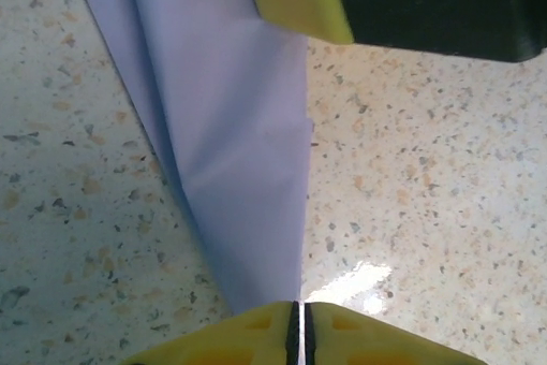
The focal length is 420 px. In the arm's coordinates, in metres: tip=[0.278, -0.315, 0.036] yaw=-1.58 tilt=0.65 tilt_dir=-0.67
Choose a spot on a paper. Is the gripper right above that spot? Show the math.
Paper: pixel (213, 77)
Going straight down, the gripper lands at: (262, 293)
Offset right in the picture ≈ -0.016 m
Offset up in the picture ≈ 0.059 m
Picture right, in the arm's axes = (cos(yaw), sin(yaw)) = (cos(-1.58), sin(-1.58)) = (-0.009, -1.000)
Picture up, in the arm's axes = (-sin(yaw), cos(yaw)) = (1.000, -0.009)
Move = offset right × picture right + offset up × picture up = -0.016 × (-0.009, -1.000) + 0.059 × (1.000, -0.009) = (0.059, 0.015) m
Target = tip + move = (0.278, -0.315) + (0.059, 0.015) = (0.337, -0.300) m
Length of the move = √(0.059² + 0.015²) = 0.061 m
Lined up (within 0.02 m)? 0.061 ≥ 0.02, so no
